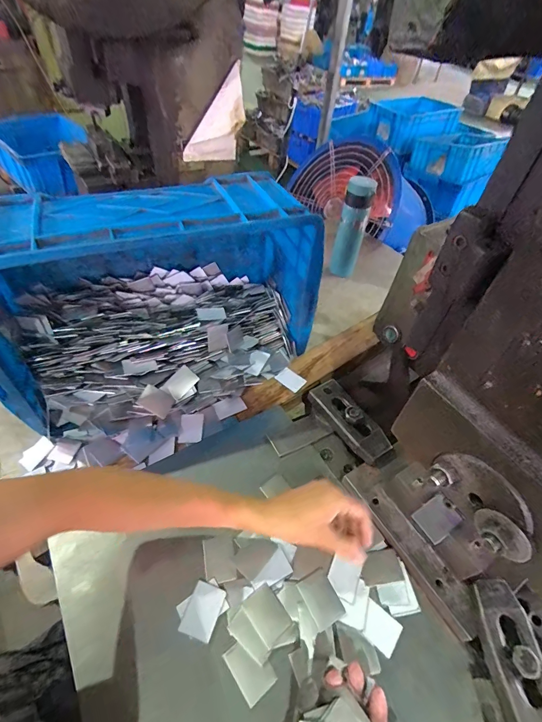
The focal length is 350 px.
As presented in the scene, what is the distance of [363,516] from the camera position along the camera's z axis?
369 mm

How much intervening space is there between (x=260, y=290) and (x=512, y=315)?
20.00 inches

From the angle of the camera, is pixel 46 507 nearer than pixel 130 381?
Yes

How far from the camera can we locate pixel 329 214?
1.175m

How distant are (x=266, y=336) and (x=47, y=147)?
1235 millimetres

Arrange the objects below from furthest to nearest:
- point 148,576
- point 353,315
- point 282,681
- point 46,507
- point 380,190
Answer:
1. point 380,190
2. point 353,315
3. point 148,576
4. point 282,681
5. point 46,507

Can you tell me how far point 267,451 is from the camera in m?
0.510

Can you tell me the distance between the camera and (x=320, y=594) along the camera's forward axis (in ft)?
1.265

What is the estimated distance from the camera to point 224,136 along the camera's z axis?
3.985 ft

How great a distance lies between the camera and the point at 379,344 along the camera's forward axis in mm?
684

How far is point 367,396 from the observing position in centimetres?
57.1

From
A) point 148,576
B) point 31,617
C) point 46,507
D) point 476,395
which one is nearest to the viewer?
point 476,395

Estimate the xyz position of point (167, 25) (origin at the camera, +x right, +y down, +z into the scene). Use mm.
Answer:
(-267, -865, 899)

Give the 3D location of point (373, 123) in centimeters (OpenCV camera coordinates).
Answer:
(57.5, -133.6, 196.5)

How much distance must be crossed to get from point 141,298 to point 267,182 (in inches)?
10.94

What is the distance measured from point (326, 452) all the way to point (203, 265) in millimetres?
391

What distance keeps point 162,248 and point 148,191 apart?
9.4 cm

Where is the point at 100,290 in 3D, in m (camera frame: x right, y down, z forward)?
(-0.269, -0.111, 0.551)

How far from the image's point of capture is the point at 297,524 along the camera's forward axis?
0.354 meters

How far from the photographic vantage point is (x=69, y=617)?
360mm

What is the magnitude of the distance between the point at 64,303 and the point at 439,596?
63.3cm

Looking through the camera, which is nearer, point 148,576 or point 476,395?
point 476,395

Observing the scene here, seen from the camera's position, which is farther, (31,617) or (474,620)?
(31,617)
